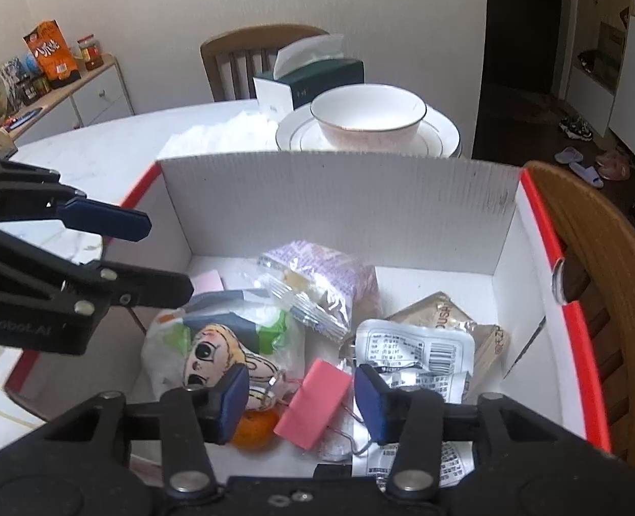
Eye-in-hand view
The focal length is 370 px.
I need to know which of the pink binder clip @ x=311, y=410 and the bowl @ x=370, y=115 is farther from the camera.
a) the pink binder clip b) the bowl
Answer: b
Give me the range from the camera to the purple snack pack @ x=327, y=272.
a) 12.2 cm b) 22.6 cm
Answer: b
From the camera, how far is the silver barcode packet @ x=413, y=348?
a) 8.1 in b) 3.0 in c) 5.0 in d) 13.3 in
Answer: a
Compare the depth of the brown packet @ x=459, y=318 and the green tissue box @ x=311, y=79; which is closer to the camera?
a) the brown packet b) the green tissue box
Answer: a
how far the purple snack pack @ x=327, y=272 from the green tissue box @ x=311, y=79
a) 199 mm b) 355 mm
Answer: b
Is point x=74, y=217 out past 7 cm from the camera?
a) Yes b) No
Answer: a
